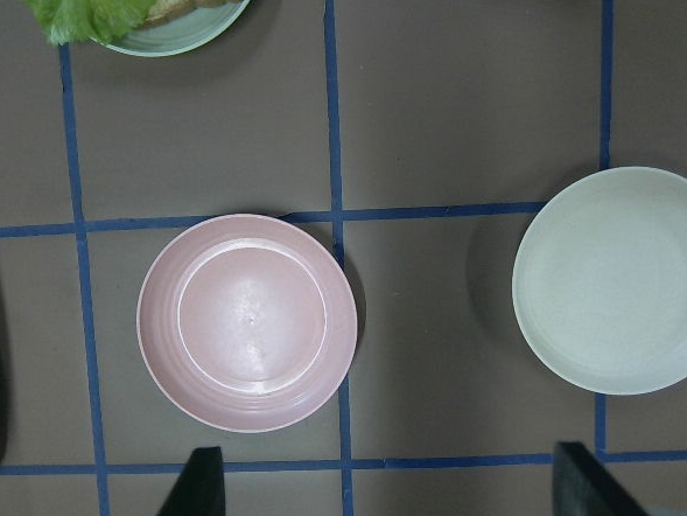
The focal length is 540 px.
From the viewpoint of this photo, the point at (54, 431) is 532 millimetres away.
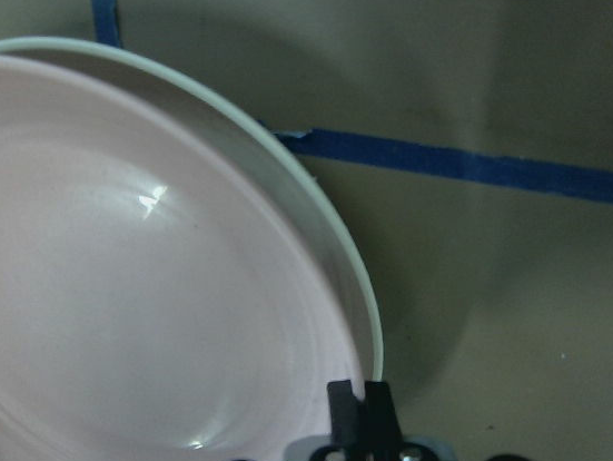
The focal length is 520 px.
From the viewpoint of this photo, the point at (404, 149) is 161 millimetres away.
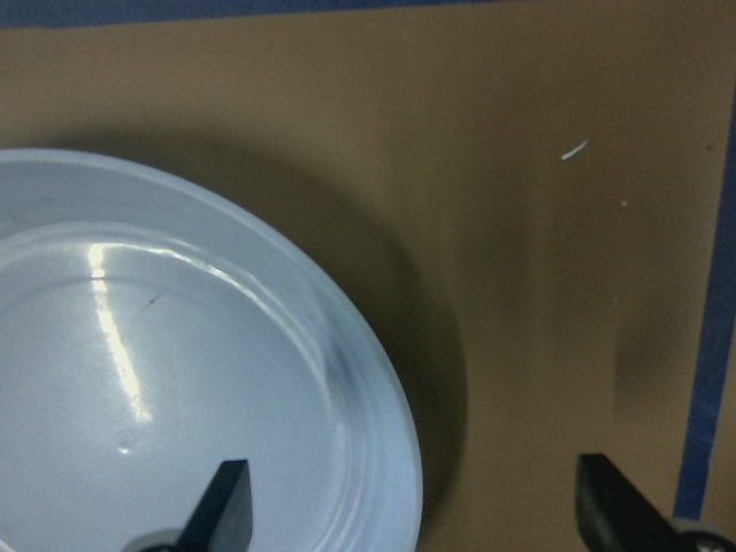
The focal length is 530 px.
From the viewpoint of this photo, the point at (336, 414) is 174 millimetres away.
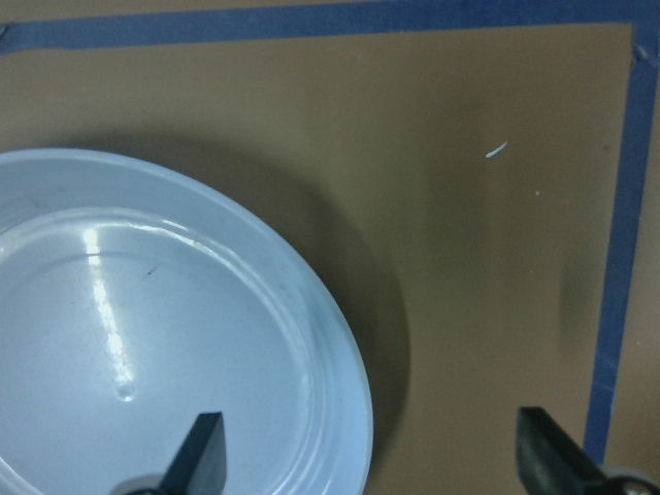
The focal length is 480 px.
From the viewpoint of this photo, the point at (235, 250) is 176 millimetres away.
